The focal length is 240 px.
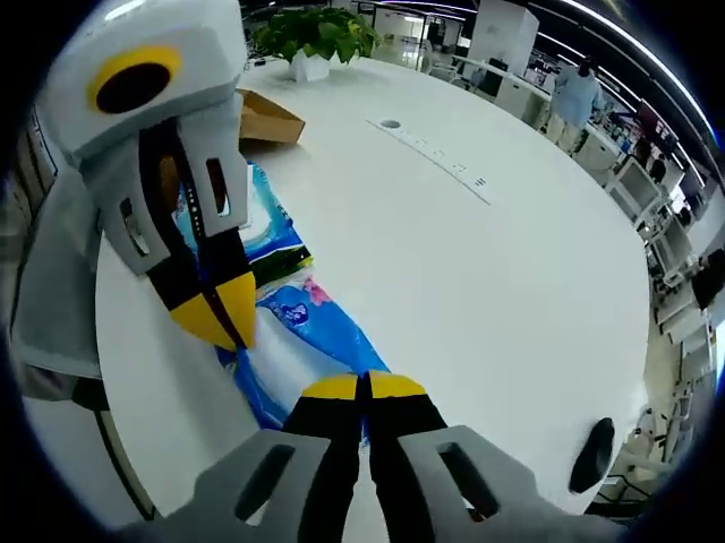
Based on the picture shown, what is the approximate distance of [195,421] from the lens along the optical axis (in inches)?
5.42

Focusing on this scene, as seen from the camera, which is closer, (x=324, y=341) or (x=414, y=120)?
(x=324, y=341)

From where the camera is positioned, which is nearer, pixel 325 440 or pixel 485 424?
pixel 325 440

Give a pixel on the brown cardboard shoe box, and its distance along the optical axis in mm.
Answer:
(266, 119), 259 mm

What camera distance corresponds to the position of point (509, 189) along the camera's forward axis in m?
0.327

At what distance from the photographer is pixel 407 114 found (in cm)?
44.1

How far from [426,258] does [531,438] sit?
0.226 m

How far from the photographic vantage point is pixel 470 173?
1.100ft

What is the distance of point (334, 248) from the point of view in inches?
9.46

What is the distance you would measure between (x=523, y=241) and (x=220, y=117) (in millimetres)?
340

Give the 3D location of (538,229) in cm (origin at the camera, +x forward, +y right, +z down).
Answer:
(28.5, 26.2, -5.7)

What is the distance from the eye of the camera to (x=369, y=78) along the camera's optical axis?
2.030ft

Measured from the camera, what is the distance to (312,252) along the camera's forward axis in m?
0.236

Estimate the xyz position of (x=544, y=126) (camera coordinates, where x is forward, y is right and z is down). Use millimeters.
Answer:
(1690, 1964, -1536)

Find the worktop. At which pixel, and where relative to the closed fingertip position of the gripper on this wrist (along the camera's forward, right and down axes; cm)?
(476, 283), offset (10.2, 10.6, -3.8)

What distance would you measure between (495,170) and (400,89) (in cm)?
42.7

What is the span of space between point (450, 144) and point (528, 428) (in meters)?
0.450

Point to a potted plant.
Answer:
(308, 40)

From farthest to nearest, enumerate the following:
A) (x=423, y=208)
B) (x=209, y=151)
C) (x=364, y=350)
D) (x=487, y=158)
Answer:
(x=487, y=158) > (x=423, y=208) > (x=364, y=350) > (x=209, y=151)

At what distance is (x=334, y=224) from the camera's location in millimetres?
257
